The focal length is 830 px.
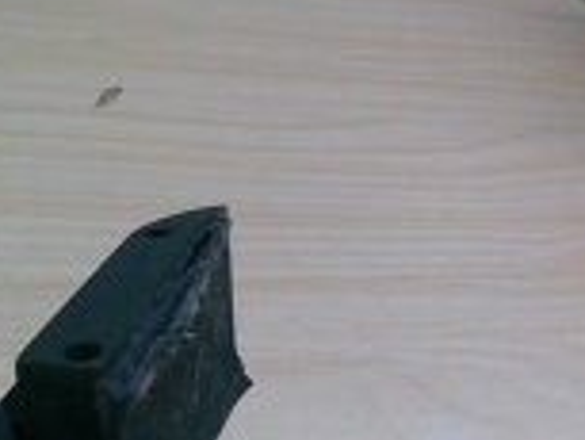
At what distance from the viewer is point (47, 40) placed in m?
0.32

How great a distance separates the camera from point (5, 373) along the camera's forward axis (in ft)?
0.64

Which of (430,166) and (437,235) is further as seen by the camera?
(430,166)

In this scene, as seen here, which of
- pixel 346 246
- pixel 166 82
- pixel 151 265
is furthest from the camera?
pixel 166 82

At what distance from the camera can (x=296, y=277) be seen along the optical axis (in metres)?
0.23

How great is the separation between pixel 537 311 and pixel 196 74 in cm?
15.6

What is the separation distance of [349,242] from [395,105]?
3.54 inches

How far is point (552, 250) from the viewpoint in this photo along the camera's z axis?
0.26 metres

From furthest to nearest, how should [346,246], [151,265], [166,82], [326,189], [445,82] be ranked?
[445,82], [166,82], [326,189], [346,246], [151,265]

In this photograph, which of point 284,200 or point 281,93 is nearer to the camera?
point 284,200

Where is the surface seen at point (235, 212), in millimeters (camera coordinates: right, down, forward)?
(-16, -2, 253)

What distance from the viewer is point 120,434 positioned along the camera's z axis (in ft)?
0.24

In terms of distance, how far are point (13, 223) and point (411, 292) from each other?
0.360 ft

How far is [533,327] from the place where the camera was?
0.23m

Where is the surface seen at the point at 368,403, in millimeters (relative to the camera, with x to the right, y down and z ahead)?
(19, 44, 201)

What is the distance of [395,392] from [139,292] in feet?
0.43

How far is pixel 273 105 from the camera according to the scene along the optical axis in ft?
1.00

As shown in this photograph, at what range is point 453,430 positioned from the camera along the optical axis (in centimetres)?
19.6

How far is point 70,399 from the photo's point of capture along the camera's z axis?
0.07m

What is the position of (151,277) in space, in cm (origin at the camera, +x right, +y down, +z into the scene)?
(-1.4, 0.6, 8.7)

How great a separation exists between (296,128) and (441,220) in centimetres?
6.4

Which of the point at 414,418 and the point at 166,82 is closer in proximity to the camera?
the point at 414,418

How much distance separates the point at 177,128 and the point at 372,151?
2.60 inches
